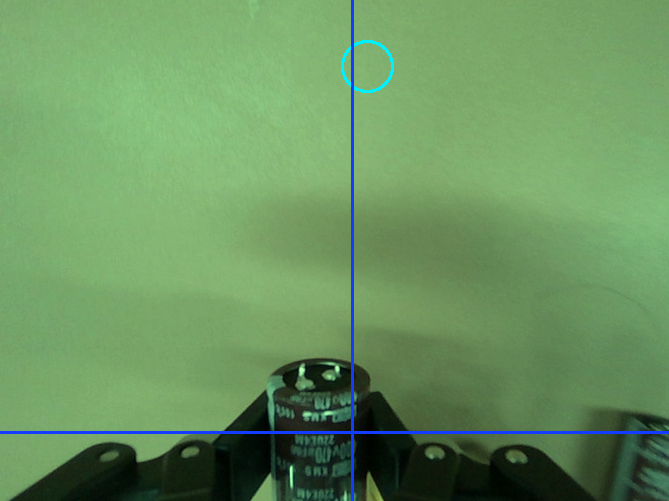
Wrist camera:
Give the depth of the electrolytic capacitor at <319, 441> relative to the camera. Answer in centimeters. Somewhere near 12.2 centimetres.
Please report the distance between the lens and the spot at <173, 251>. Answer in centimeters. I'd estimate 21.6 centimetres.
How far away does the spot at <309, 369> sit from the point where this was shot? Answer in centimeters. The depth is 14.3 centimetres.
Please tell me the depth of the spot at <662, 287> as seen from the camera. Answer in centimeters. About 20.9 centimetres from the camera.
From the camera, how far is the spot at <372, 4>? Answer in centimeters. I'd estimate 19.8 centimetres.
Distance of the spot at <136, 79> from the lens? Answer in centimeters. 20.6 centimetres or so.
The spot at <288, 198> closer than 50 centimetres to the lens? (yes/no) yes
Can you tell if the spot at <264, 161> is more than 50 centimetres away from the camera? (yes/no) no
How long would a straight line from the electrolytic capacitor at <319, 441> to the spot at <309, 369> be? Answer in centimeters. Just about 2.5 centimetres.
